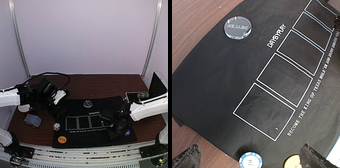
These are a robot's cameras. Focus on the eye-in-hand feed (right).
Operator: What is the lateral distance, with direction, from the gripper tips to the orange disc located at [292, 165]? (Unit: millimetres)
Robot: Right by 85 mm.
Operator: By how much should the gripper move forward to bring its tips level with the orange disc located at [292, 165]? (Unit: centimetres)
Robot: 5.8 cm.
